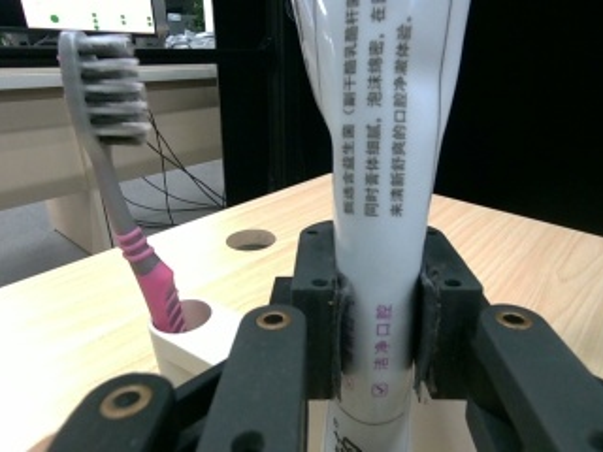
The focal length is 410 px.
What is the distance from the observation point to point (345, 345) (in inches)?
3.41

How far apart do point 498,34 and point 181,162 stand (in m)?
1.17

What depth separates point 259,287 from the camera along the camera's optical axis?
0.34 meters

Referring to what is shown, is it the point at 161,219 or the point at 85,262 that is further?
the point at 161,219

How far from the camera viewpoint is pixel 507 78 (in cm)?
94.7

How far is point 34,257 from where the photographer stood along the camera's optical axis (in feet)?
5.47

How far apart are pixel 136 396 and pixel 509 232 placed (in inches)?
17.23

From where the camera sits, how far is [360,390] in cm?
8.8

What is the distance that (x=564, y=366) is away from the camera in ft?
0.18

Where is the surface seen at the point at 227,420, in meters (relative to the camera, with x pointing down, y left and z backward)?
(0.024, 0.009, -0.050)

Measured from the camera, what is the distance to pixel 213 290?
334 millimetres

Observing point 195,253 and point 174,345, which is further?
point 195,253

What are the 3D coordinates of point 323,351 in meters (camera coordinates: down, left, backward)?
(0.024, -0.004, -0.079)

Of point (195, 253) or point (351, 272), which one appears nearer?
point (351, 272)

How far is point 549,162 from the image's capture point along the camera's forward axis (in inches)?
36.68

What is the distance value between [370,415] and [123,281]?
1.000 feet

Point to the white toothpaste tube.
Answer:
(389, 142)
